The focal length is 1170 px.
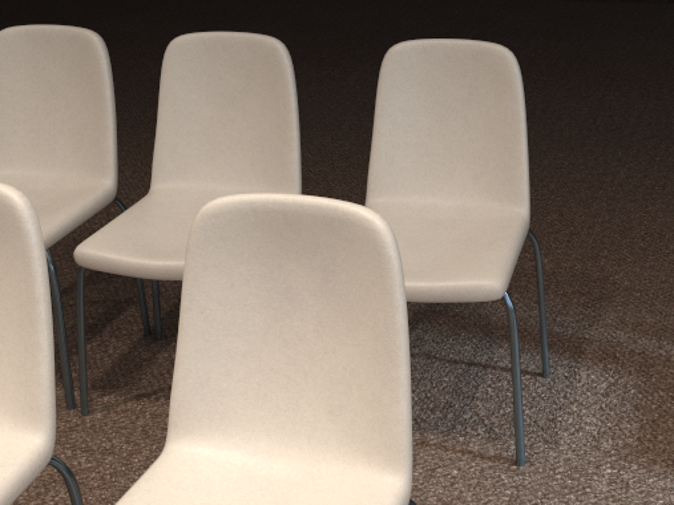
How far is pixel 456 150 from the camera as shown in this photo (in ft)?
9.92

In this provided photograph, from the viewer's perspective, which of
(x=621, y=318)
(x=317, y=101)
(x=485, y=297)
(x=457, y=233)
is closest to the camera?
(x=485, y=297)

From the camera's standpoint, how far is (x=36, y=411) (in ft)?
6.99

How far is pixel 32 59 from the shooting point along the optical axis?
133 inches

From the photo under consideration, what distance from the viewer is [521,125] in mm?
2913

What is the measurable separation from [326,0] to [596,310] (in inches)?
202

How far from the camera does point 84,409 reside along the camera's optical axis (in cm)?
313

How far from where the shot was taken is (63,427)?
310 cm

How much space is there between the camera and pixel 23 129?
3430 millimetres

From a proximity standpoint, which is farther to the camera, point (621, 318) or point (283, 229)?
point (621, 318)

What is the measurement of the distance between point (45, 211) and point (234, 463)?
1365 mm

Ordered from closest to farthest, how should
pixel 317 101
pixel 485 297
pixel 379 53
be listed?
pixel 485 297
pixel 317 101
pixel 379 53

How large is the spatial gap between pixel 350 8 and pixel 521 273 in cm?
447

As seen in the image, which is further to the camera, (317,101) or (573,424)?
(317,101)

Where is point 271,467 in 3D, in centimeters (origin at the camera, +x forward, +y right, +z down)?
(203, -10, 35)

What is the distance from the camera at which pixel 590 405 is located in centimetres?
301

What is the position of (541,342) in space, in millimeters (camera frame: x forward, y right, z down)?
(3111, 540, 234)

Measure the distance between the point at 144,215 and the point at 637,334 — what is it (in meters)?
1.41

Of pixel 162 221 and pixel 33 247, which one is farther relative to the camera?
pixel 162 221

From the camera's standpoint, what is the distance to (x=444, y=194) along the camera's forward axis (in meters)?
3.04

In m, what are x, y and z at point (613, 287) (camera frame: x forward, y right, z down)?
(3.62, 0.86, 0.11)

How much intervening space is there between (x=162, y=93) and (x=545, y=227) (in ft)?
5.05

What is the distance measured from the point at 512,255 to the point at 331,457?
2.98ft
